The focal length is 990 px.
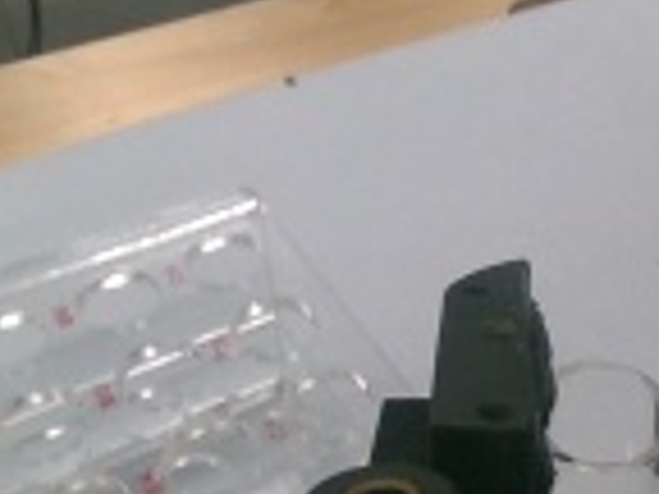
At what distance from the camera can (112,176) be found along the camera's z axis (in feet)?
1.20

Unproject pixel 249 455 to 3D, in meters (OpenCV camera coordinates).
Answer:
(-0.014, 0.039, 0.185)

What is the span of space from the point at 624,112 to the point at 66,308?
0.25 meters

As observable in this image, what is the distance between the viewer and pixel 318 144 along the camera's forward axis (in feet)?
1.23

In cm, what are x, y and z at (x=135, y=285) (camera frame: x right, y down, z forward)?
(-4.0, 0.9, 21.9)

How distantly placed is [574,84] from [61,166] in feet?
0.65

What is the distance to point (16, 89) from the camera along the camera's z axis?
45.1 cm

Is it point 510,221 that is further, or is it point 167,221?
point 510,221

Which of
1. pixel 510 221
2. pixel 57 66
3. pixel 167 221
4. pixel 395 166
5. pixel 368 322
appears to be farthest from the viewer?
pixel 57 66

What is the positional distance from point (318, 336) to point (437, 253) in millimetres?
127

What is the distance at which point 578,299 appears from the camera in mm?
305

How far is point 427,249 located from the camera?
12.93 inches

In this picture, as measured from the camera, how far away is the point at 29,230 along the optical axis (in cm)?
34.6

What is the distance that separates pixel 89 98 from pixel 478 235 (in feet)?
0.64

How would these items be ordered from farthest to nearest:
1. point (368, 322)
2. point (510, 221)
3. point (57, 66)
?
point (57, 66)
point (510, 221)
point (368, 322)

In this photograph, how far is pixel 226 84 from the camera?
0.45m

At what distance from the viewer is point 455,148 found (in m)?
0.37

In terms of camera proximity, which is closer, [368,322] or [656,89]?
[368,322]

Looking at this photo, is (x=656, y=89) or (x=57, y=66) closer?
(x=656, y=89)

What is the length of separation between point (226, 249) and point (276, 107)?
17.5cm

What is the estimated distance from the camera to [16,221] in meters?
0.35

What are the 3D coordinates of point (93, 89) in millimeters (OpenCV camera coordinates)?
(-97, -66, 449)
